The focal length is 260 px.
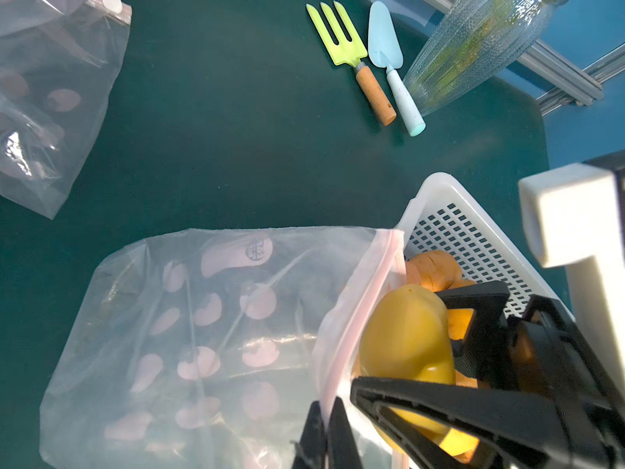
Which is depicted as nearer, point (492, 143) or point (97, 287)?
point (97, 287)

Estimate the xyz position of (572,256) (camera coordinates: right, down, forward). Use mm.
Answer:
(85, 7, 81)

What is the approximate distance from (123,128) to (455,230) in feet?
1.21

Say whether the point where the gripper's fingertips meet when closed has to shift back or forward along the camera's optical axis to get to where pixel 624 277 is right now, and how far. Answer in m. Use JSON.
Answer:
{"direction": "back", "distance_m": 0.019}

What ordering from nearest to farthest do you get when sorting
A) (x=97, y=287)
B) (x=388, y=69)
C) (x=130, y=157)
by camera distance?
(x=97, y=287) → (x=130, y=157) → (x=388, y=69)

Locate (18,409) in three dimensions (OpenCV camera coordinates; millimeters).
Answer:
(-218, 121, 198)

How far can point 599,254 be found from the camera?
7.6 cm

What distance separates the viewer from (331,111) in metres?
0.36

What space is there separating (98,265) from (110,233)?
0.03 m

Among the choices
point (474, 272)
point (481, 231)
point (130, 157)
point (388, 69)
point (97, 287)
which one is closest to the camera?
point (97, 287)

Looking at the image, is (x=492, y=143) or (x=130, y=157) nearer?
(x=130, y=157)

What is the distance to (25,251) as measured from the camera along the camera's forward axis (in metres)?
0.22

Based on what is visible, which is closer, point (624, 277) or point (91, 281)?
point (624, 277)

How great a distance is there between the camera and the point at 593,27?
0.49 metres

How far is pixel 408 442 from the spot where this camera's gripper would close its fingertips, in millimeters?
58

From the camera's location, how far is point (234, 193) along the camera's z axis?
0.29 m

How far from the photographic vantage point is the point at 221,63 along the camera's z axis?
0.31 metres

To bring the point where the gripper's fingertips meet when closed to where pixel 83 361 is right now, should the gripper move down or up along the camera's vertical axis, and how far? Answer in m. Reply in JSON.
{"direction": "down", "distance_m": 0.040}

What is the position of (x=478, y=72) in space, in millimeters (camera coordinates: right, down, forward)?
(215, -195, 340)

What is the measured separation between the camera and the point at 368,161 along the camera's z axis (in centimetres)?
37.1

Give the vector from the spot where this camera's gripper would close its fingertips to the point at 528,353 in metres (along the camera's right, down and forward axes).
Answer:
(0.098, -0.003, 0.024)

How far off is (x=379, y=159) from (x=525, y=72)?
17.99 inches

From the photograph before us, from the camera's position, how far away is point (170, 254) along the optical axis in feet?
0.83

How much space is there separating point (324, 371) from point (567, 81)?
2.553 ft

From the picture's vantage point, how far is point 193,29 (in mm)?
305

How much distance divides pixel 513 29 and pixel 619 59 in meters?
0.48

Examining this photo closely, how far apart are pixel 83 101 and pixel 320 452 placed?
319mm
